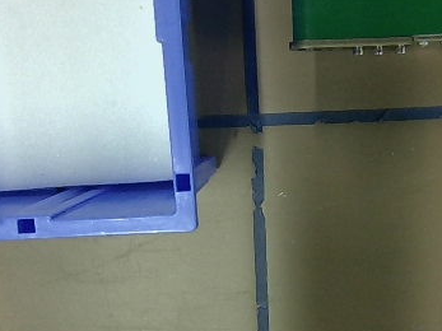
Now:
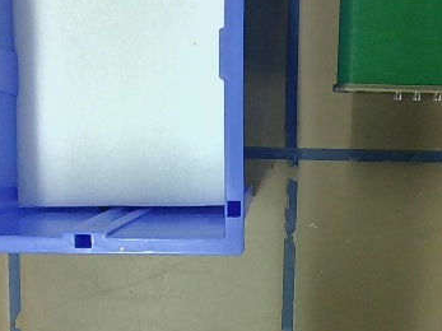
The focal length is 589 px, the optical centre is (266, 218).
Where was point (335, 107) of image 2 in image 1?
[297, 67]
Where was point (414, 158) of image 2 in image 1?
[384, 117]
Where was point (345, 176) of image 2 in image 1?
[313, 140]
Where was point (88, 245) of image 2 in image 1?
[32, 229]
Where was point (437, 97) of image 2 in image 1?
[401, 49]
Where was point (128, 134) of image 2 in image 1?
[78, 109]
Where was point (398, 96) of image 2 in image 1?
[359, 50]
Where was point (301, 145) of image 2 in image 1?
[264, 110]
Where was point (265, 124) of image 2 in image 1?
[225, 90]
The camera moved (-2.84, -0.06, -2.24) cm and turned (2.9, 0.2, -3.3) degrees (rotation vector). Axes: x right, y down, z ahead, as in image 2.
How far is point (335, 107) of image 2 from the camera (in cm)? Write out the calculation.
In image 1: (297, 67)
Lens distortion: small
Without the rotation = (297, 67) rotated by (-2.9, -0.2, 3.3) degrees = (302, 100)
Shift in x = 302 - 335 = -33 px
Pixels from centre = 302 - 266 = 36 px
Depth = (focal length × move right - pixels from centre × move ahead) / shift = (589 × (-2.84) - 36 × (-2.24)) / (-33) = (-1672.76 - (-80.64)) / (-33) = -1592.12 / (-33) = 48.2 cm
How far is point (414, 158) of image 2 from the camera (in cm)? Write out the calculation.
In image 1: (384, 117)
Lens distortion: small
Without the rotation = (384, 117) rotated by (-2.9, -0.2, 3.3) degrees = (386, 154)
Shift in x = 386 - 414 = -28 px
Pixels from centre = 386 - 266 = 120 px
Depth = (focal length × move right - pixels from centre × move ahead) / shift = (589 × (-2.84) - 120 × (-2.24)) / (-28) = (-1672.76 - (-268.8)) / (-28) = -1403.96 / (-28) = 50.1 cm
